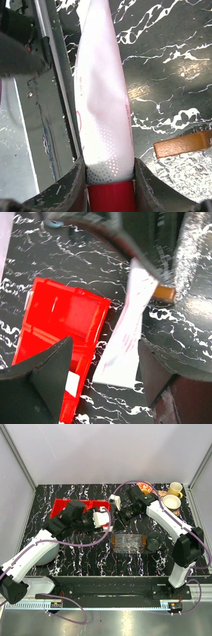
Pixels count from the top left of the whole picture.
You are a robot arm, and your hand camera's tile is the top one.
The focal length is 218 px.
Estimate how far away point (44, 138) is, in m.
0.461
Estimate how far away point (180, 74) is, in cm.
31.2
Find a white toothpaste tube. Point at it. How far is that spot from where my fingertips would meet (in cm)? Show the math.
Where the fingertips would meet: pixel (113, 163), depth ≈ 14.9 cm
White toothpaste tube: pixel (102, 99), depth ≈ 12.6 cm
Forward = object depth − fingertip depth = 12.6 − 14.9 = -2.3 cm
Right of the fingertips ≈ -0.6 cm
Down from the fingertips ≈ -4.0 cm
Distance = √(forward² + right² + down²) = √((-2.3)² + (-0.6)² + (-4.0)²) = 4.7 cm
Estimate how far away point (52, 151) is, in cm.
45.4
